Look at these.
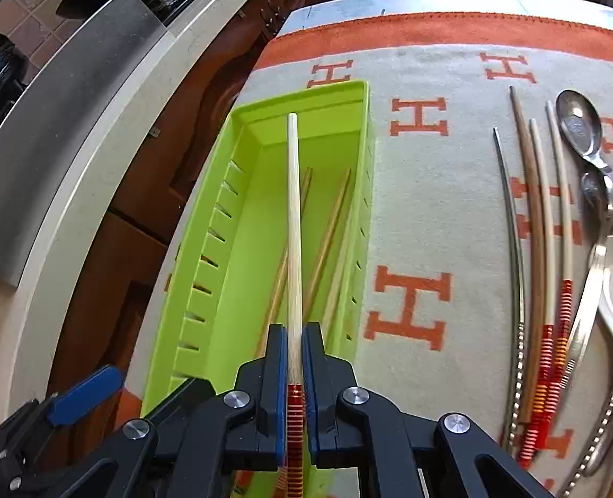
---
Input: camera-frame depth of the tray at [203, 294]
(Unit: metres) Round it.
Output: Around 0.22 m.
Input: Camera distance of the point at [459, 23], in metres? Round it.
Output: Around 0.26 m.
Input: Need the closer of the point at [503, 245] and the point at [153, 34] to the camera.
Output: The point at [503, 245].
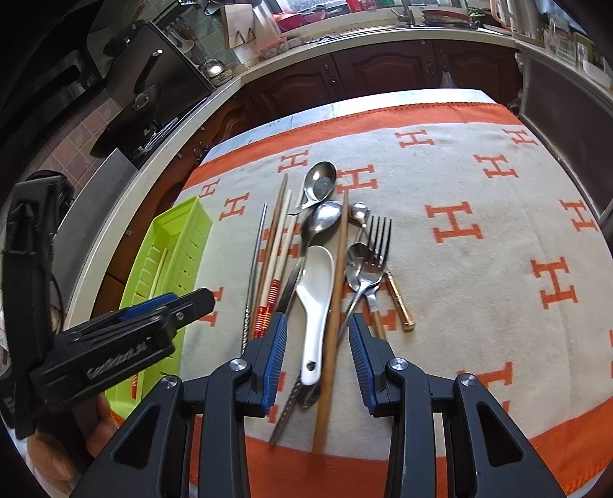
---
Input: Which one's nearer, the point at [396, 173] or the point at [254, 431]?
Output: The point at [254, 431].
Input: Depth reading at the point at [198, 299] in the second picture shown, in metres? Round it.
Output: Around 0.15 m.
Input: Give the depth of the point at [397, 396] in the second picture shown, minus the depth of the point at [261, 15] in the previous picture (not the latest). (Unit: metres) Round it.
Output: -0.35 m.
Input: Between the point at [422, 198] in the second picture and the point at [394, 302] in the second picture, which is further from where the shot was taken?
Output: The point at [422, 198] in the second picture.
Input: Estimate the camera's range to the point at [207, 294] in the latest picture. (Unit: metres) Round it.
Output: Around 0.16 m.
